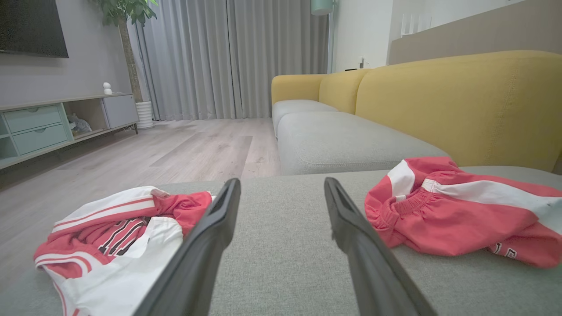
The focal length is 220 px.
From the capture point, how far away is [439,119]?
0.83 metres

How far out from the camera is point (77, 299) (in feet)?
0.57

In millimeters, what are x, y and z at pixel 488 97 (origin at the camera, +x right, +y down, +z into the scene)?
(649, -220, 644)

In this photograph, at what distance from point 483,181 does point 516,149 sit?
61.4 cm

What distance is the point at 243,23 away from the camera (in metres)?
3.22

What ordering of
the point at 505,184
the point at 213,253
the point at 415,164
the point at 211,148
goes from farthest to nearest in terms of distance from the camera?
the point at 211,148
the point at 415,164
the point at 505,184
the point at 213,253

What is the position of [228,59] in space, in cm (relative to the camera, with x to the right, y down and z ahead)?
(-83.3, -171.8, 337.8)

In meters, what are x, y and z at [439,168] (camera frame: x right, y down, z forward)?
(0.251, 0.002, 0.335)

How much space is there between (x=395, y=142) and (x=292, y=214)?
62.8 cm

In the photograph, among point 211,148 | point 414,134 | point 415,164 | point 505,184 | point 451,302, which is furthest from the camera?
point 211,148

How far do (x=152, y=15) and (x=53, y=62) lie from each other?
1.24m

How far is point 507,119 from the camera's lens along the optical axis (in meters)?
0.61

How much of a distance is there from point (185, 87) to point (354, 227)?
13.061 ft

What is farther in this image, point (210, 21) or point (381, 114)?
point (210, 21)

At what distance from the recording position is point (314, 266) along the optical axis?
0.789ft

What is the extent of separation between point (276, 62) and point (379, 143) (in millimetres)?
3151

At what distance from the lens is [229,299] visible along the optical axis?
208 millimetres

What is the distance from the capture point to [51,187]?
1.29m

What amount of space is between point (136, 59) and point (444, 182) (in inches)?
166.03

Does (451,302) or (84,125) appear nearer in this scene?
(451,302)

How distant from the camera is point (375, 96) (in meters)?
1.37

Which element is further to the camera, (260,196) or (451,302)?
(260,196)

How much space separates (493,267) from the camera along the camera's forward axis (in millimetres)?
227
